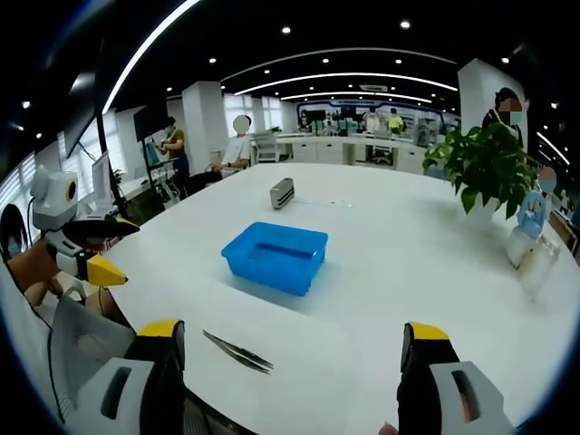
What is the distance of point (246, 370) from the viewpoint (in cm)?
19.2

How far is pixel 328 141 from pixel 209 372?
265.2cm

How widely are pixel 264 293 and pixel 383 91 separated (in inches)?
239.36

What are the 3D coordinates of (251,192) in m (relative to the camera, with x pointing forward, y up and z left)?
(0.746, 0.152, 0.164)

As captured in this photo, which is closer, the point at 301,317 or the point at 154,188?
the point at 301,317

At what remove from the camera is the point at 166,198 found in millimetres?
1928

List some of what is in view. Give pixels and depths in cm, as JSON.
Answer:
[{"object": "tweezers", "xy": [238, 352], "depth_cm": 21.6}]

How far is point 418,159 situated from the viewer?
6.554ft

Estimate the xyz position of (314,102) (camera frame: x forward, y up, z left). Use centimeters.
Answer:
(505.6, 403.6, -68.1)

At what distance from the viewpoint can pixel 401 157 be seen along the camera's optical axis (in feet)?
6.905

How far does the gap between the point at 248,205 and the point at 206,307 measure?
0.415 metres

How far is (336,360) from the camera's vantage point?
0.198 m

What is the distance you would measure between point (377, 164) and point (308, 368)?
14.673 feet

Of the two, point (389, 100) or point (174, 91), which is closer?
point (174, 91)

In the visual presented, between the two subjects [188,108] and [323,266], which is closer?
[323,266]

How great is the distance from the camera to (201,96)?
8.515 feet

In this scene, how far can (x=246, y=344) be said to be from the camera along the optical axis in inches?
8.90

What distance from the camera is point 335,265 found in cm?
35.3
